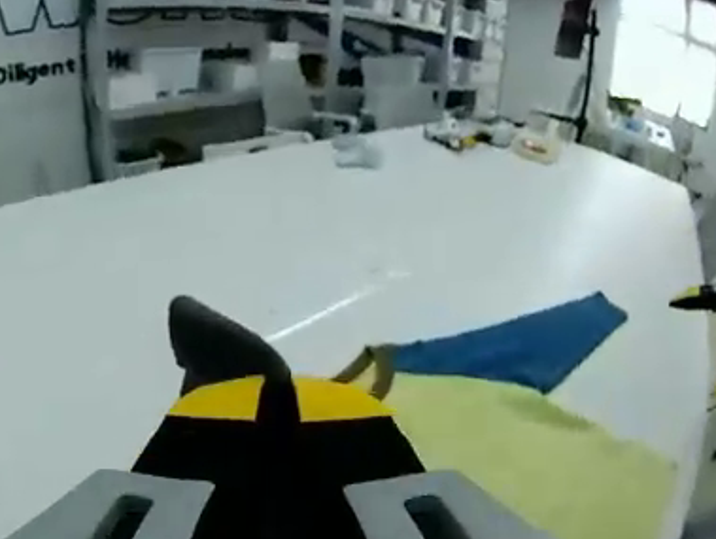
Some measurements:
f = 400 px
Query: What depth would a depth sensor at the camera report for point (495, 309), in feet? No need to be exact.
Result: Point (495, 309) sits about 2 ft away.
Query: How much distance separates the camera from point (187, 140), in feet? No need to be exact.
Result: Looks like 8 ft.
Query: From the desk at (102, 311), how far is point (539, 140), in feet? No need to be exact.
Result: Straight line: 5 ft.
